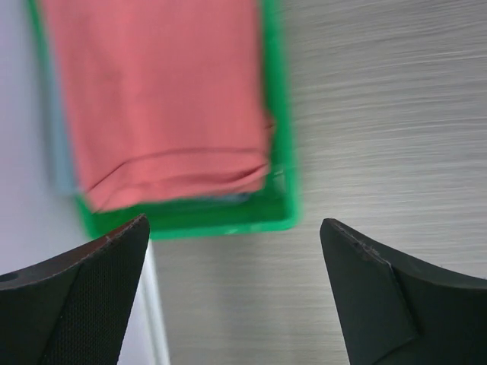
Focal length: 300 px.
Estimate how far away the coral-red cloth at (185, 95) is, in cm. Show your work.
Physical size ≈ 20.6 cm
Opposite edges: (66, 105), (262, 90)
Size in pixels = √((262 - 66)² + (105 - 90)²) = 197 px
Distance from the camera = focal length · physical size / size in pixels = 300 · 20.6 / 197 = 31.4 cm
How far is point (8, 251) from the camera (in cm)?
27.2
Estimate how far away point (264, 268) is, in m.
0.386
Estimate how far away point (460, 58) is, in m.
0.304
